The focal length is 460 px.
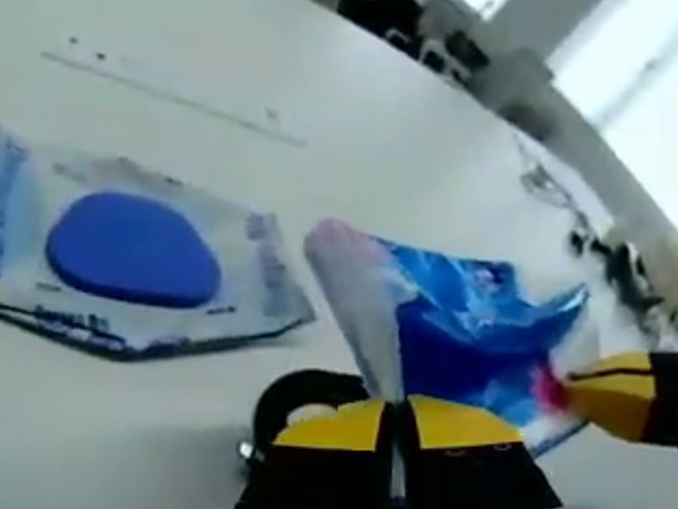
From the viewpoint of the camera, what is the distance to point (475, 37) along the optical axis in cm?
274.6

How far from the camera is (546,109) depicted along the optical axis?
2.399 m

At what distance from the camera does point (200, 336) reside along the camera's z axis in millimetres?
247

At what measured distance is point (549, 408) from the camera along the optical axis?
18.9 centimetres

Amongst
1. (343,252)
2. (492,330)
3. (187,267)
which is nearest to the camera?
(343,252)

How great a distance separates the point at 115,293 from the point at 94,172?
86 mm

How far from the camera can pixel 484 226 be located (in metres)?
0.649

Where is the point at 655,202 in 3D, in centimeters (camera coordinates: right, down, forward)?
(156.7, -22.4, 189.2)

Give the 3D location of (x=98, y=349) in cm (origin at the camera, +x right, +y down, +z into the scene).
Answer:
(-12.6, 5.2, 21.4)

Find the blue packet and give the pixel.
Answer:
[458,321]

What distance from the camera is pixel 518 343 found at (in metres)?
0.176

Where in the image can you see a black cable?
[293,397]

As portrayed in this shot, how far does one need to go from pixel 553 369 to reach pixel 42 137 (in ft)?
1.123

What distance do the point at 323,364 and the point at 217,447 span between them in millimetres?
103

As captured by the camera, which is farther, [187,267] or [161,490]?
[187,267]

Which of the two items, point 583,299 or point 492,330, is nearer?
point 492,330

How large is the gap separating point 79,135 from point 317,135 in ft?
0.930

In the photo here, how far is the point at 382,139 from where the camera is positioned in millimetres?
621

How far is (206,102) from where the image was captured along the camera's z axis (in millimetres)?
419
